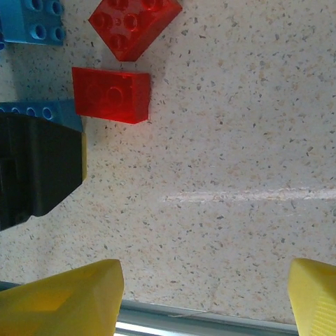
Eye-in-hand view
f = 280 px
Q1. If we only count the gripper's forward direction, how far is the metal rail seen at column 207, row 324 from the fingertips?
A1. 0.101 metres.

